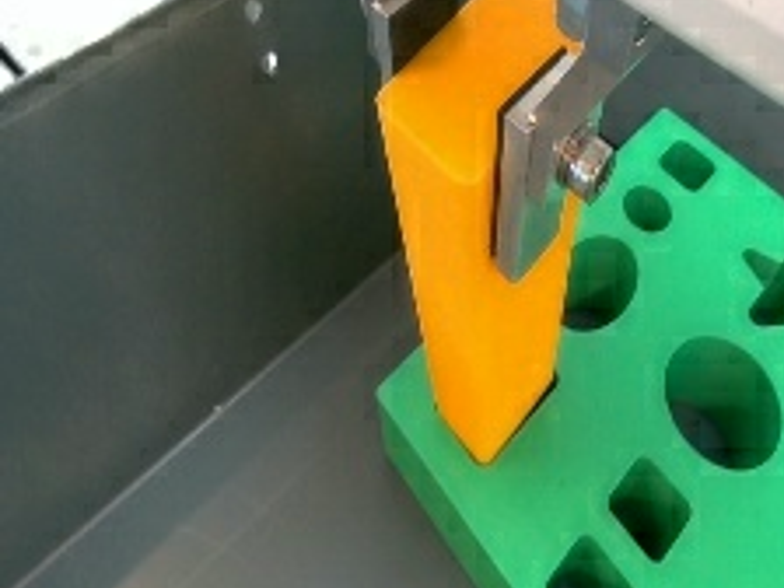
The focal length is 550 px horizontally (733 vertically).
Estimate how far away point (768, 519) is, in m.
0.228
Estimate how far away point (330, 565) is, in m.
0.270
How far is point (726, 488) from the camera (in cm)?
23.4
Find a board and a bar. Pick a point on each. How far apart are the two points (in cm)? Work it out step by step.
Board: pixel (698, 460), depth ≈ 24.0 cm
Bar: pixel (477, 215), depth ≈ 12.3 cm
Difference across the image ≈ 12.5 cm
Depth difference = 24.0 - 12.3 = 11.7 cm
Distance = √(difference across the image² + depth difference²) = √(12.5² + 11.7²) = 17.1 cm
